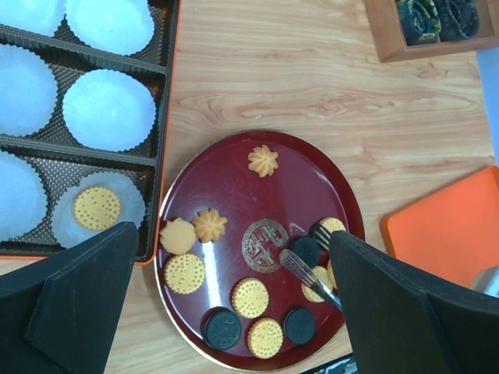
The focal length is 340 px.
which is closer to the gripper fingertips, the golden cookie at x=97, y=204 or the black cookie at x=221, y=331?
the golden cookie

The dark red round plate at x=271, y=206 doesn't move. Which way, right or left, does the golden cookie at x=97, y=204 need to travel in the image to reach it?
right

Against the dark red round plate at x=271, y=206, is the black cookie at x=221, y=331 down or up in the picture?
down

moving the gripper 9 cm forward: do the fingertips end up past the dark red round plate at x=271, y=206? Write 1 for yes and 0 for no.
0

